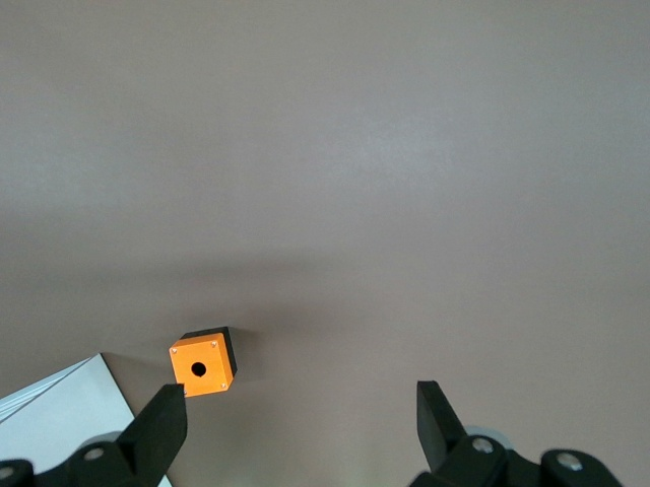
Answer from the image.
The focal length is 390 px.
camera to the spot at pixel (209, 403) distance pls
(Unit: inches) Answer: 25.1 inches
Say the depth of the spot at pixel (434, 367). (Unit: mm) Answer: 629 millimeters
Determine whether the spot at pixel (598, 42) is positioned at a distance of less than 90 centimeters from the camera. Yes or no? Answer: yes
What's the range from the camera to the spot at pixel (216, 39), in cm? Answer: 56.4 centimeters
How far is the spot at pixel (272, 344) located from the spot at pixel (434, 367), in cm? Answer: 26.1 centimeters
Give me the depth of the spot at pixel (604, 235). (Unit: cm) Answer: 59.9 centimeters
